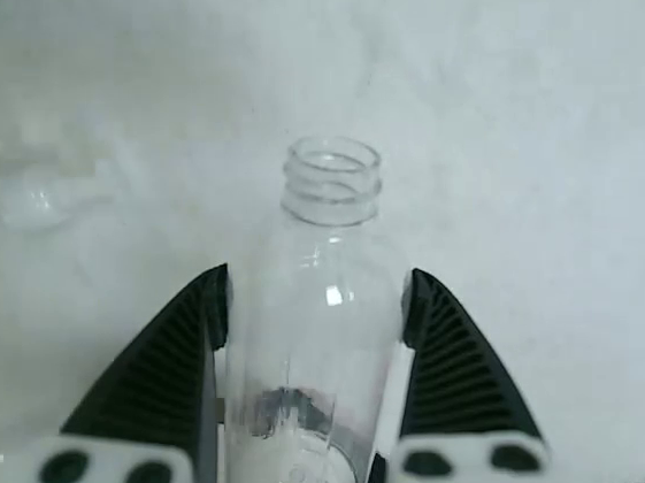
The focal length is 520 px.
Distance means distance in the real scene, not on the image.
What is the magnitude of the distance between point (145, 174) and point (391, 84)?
99 millimetres

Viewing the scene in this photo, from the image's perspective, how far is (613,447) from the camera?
254mm

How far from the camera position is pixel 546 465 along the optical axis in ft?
0.250

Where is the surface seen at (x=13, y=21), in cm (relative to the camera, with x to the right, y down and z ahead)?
(-10.5, -7.5, 17.6)

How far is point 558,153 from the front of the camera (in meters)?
0.187

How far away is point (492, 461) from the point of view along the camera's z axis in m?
0.076

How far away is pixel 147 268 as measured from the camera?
0.718 feet

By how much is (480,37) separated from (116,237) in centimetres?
15.7

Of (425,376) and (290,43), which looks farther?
(290,43)

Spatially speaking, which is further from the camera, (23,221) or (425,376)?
(23,221)

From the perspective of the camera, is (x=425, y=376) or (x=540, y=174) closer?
(x=425, y=376)

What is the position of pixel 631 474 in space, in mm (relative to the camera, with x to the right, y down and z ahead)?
(156, 118, 263)

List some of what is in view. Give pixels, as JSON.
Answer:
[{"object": "uncapped clear bottle", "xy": [328, 222]}]

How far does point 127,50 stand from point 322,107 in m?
0.070

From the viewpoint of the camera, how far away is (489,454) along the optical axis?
0.255 feet

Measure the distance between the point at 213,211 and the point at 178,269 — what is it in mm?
32

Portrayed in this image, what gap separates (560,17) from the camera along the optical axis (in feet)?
0.546

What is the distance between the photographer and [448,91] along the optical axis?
179 mm
